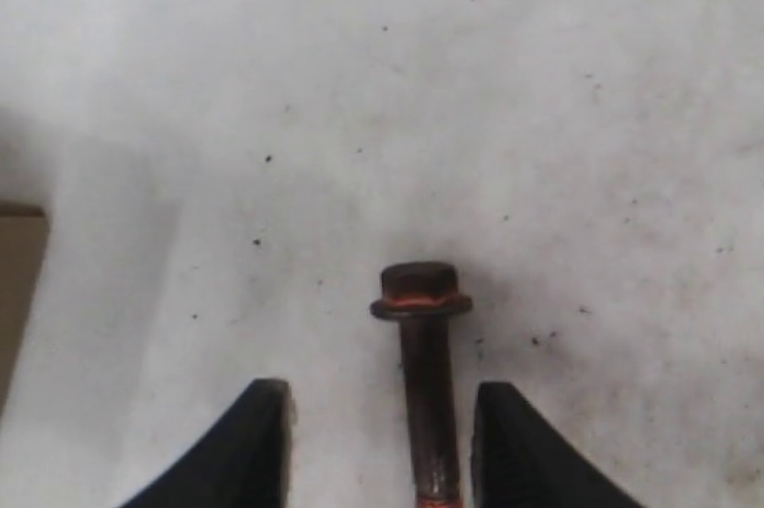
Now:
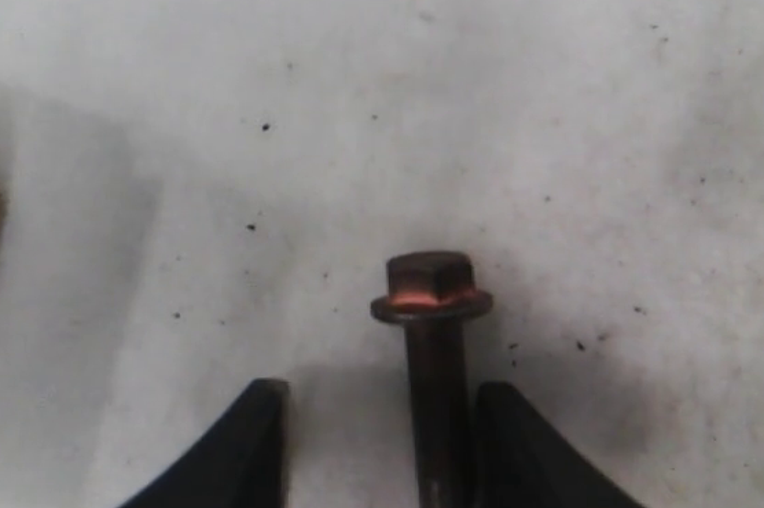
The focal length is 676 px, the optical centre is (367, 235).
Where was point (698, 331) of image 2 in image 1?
[634, 329]
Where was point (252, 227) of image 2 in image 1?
[257, 242]
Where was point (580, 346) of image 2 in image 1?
[535, 342]
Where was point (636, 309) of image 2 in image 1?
[582, 310]
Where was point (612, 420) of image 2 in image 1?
[562, 405]
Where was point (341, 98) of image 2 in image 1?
[332, 134]
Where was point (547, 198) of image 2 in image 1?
[505, 217]
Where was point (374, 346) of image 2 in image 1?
[363, 342]
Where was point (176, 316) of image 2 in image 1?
[194, 317]
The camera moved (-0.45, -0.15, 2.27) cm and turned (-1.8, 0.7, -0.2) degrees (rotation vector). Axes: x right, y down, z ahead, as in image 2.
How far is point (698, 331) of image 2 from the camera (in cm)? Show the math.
In image 1: (634, 329)
Lens distortion: small
Corrected for the turn = (634, 329) rotated by (1.8, -0.7, 0.2) degrees = (623, 308)
Disparity in x = 623 - 698 = -75 px
Pixels from centre = 623 - 367 = 256 px
Depth = (focal length · move right - pixels from centre · move ahead) / disparity = (676 · (-0.45) - 256 · 2.27) / (-75) = (-304.2 - 581.12) / (-75) = -885.32 / (-75) = 11.8 cm
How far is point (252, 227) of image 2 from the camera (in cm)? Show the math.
In image 1: (257, 242)
Lens distortion: small
Corrected for the turn = (257, 242) rotated by (1.8, -0.7, 0.2) degrees = (248, 220)
Disparity in y = 220 - 227 = -7 px, too small to triangulate
Depth by eye ≈ 12.6 cm
